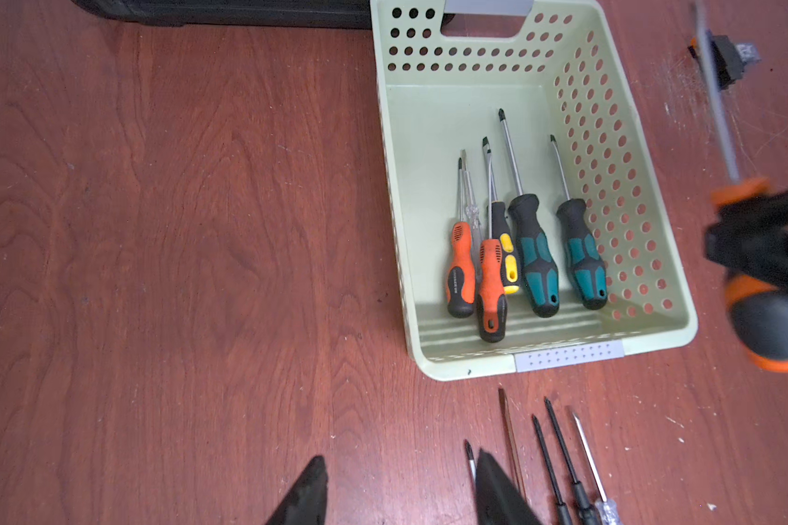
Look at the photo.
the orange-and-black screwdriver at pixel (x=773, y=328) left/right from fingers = right 15.7 cm
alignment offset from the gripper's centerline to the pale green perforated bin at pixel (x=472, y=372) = right 4.2 cm, down 4.9 cm
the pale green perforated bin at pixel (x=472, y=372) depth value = 19.9 cm
